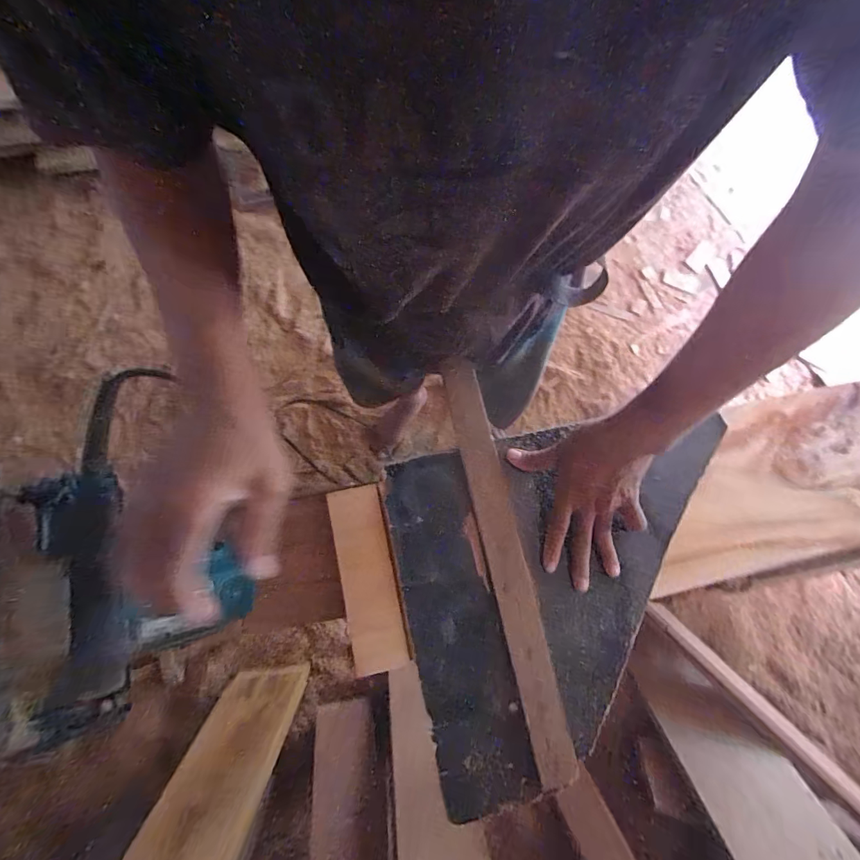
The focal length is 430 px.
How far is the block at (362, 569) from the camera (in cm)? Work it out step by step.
Endpoints: (350, 488), (384, 672)
True span ≈ 19.9 cm
Span in the image = √((384 − 350)² + (672 − 488)²) = 187 px
Distance from the camera = focal length × true span ÷ span in the image = 430 × 19.9 ÷ 187 = 45.8 cm
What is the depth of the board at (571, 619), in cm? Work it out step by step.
Endpoints: (458, 454), (458, 822)
True span ≈ 39.8 cm
Span in the image = 822 − 454 = 368 px
Distance from the camera = focal length × true span ÷ span in the image = 430 × 39.8 ÷ 368 = 46.5 cm
